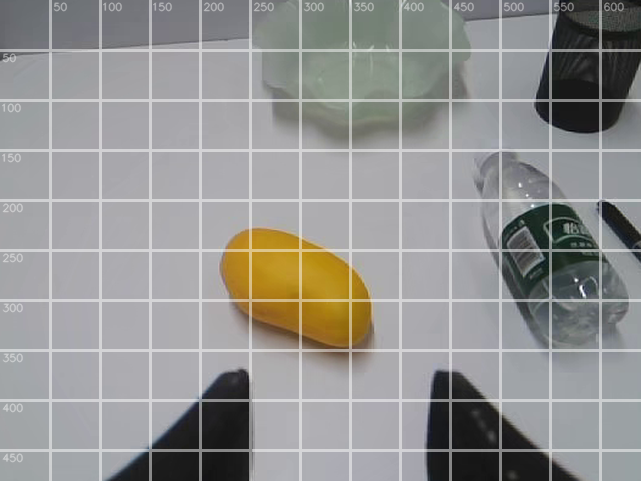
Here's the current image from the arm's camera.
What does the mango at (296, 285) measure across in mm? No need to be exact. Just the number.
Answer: 65
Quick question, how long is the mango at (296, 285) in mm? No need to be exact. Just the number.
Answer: 114
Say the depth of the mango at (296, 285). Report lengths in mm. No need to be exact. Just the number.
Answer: 391
